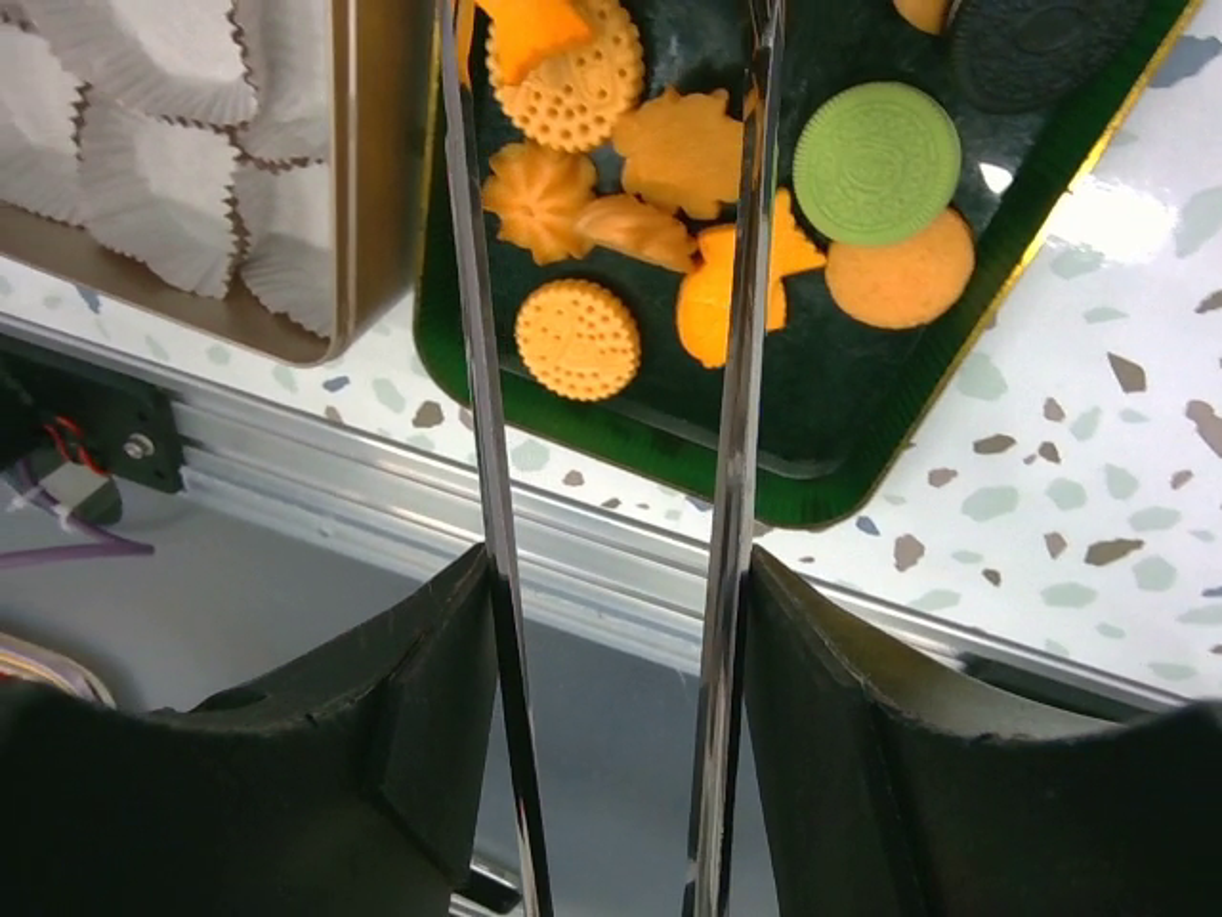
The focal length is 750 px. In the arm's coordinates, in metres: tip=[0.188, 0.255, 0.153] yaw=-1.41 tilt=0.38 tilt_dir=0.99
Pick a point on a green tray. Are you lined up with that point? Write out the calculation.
Green tray: pixel (850, 386)
Where the gripper would land: (728, 314)
Offset right in the image: about 0.044 m
Offset up in the image: about -0.031 m
Image right, in the arm's axes = (cos(yaw), sin(yaw)) = (cos(-1.41), sin(-1.41)) = (0.160, -0.987)
Image up, in the arm's axes = (-sin(yaw), cos(yaw)) = (0.987, 0.160)
Move = offset right * image right + offset up * image up = 0.044 * (0.160, -0.987) + (-0.031) * (0.987, 0.160) = (-0.024, -0.048) m
Target = tip + move = (0.188, 0.255) + (-0.024, -0.048) = (0.164, 0.207) m
Length of the move = sqrt((-0.024)^2 + (-0.048)^2) = 0.054 m
Lined up (within 0.02 m)? 0.054 >= 0.02, so no
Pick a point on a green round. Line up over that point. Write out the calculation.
Green round: pixel (881, 153)
Where the gripper would land: (728, 314)
Offset right in the image: about 0.039 m
Offset up in the image: about 0.052 m
Image right, in the arm's axes = (cos(yaw), sin(yaw)) = (cos(-1.41), sin(-1.41)) = (0.160, -0.987)
Image up, in the arm's axes = (-sin(yaw), cos(yaw)) = (0.987, 0.160)
Move = offset right * image right + offset up * image up = 0.039 * (0.160, -0.987) + 0.052 * (0.987, 0.160) = (0.058, -0.030) m
Target = tip + move = (0.188, 0.255) + (0.058, -0.030) = (0.246, 0.225) m
Length of the move = sqrt(0.058^2 + (-0.030)^2) = 0.065 m
Lined up before moving (within 0.02 m)? 0.065 >= 0.02, so no
